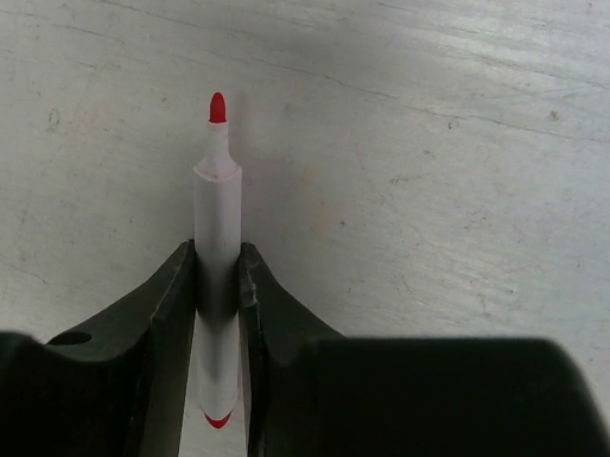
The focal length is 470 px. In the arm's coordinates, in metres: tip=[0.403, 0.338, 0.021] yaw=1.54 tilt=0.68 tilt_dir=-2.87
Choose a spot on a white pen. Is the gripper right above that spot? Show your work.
White pen: pixel (217, 172)
Spot straight below the gripper: (218, 255)
Gap right in the image ≈ 0.004 m
Gap up in the image ≈ 0.029 m
Image right, in the arm's axes = (cos(yaw), sin(yaw)) = (cos(1.54), sin(1.54)) = (0.031, 1.000)
Image up, in the arm's axes = (-sin(yaw), cos(yaw)) = (-1.000, 0.031)
Move = gap right * image right + gap up * image up = 0.004 * (0.031, 1.000) + 0.029 * (-1.000, 0.031) = (-0.029, 0.005) m
Goal = tip + move = (0.403, 0.338) + (-0.029, 0.005) = (0.374, 0.343) m
Length of the move = sqrt((-0.029)^2 + 0.005^2) = 0.029 m
Lined up (within 0.02 m)? 0.029 >= 0.02, so no
